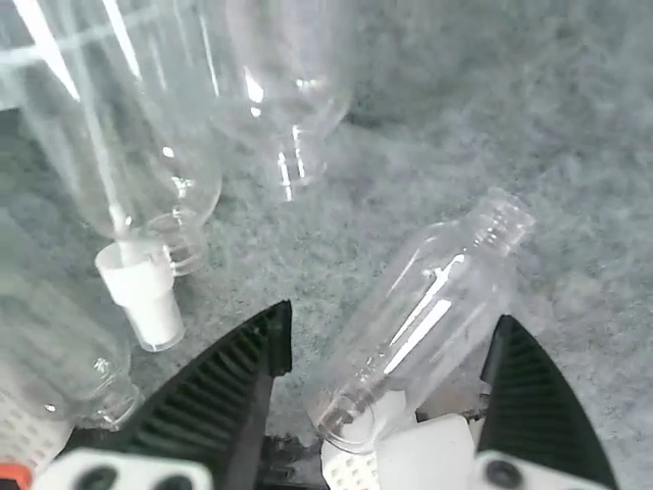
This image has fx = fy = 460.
Let me know the depth of the uncapped bottle at [429, 306]. Answer in cm.

19.4

Work out which of the surface at [10, 36] and the surface at [353, 353] is closer to the camera.

surface at [10, 36]

Which one's further back, the surface at [540, 372] or the surface at [59, 261]?

surface at [59, 261]

What's the camera's distance to the surface at [188, 249]? Answer in cm.

17.1

Is the surface at [142, 319] farther from the camera than the surface at [322, 366], or is it the other way around?

surface at [322, 366]

Could you tell me how far apart the surface at [540, 372] and the uncapped bottle at [429, 306] really are? Answer in cm.

9.2

Find the distance between the surface at [142, 319] and the surface at [188, 249]. Answer in cm.

2.9

